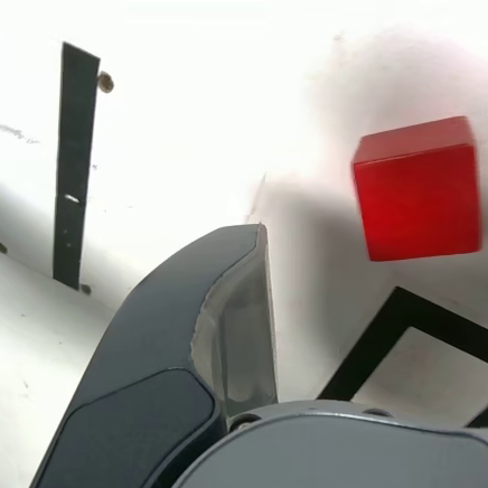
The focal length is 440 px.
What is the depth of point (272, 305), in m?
0.24
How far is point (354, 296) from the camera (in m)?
0.23
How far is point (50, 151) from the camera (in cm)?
23.5
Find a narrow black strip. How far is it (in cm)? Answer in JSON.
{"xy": [76, 169], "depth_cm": 23.6}
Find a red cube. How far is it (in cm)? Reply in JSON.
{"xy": [419, 187], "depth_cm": 14.6}
